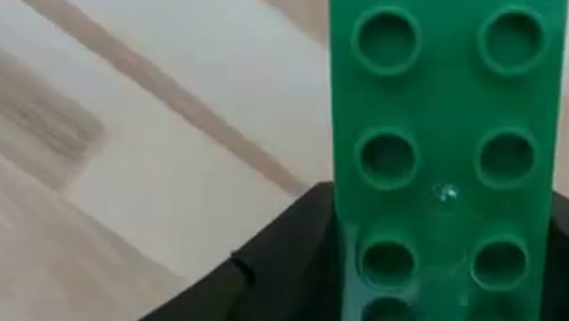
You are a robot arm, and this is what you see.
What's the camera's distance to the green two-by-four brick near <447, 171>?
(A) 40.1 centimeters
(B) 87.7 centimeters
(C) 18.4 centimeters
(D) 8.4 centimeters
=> D
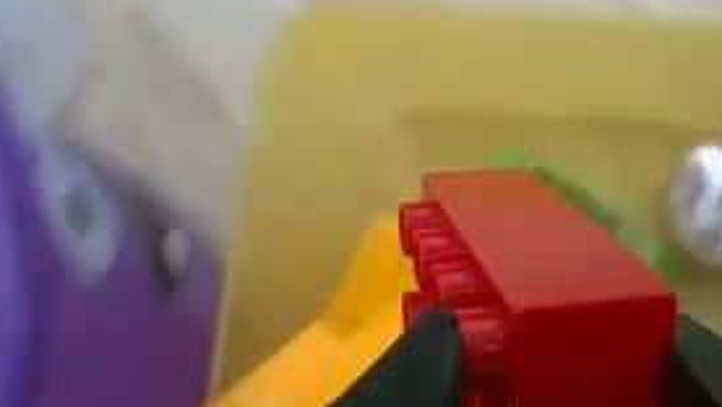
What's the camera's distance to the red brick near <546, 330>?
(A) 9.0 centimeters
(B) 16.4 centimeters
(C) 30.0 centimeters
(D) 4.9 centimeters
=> A
